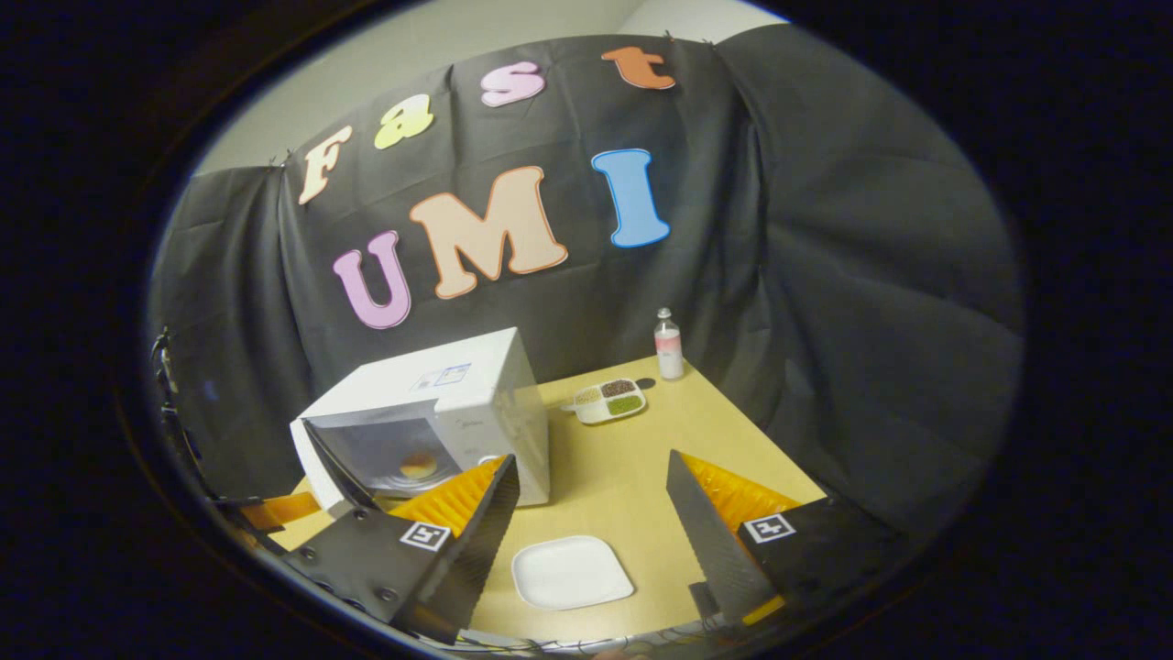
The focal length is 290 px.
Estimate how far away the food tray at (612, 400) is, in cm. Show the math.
Actual span ~ 16.6 cm
Edges: (573, 410), (642, 392)
Span in the image = sqrt((642 - 573)**2 + (410 - 392)**2) = 71 px
Depth = focal length * actual span / span in the image = 290 * 16.6 / 71 = 67.8 cm
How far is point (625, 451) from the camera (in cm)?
49.6
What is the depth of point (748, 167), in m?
0.644
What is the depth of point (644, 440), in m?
0.510
